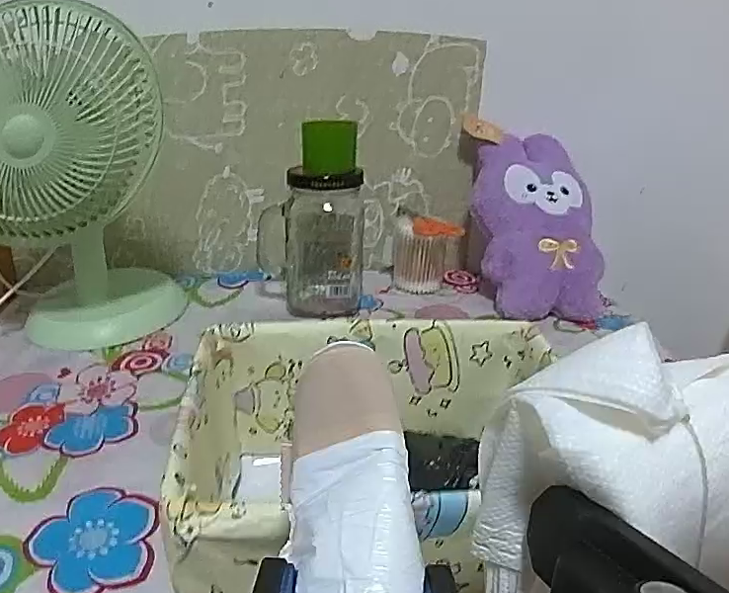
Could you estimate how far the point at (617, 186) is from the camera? 73.0 cm
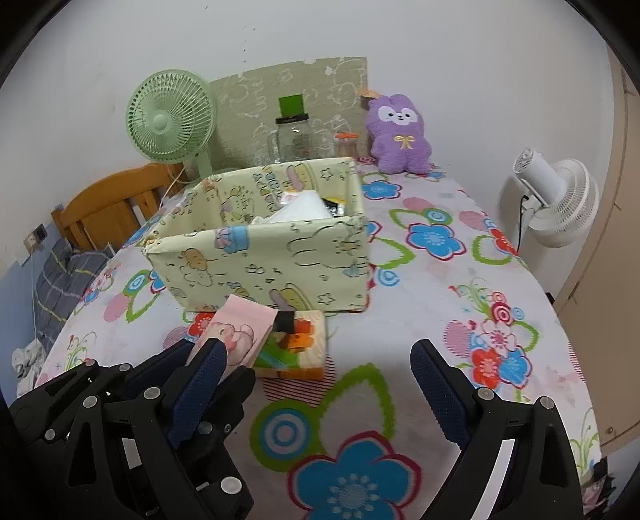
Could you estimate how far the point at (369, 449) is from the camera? 13.2 cm
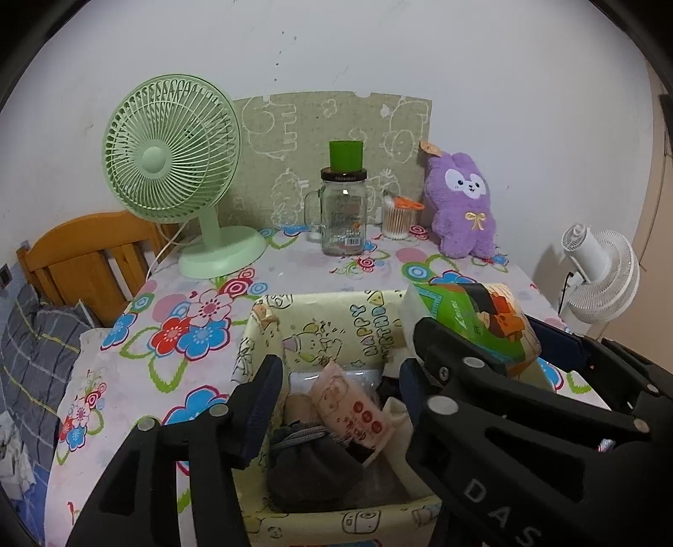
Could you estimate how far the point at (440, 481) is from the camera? 4.8 cm
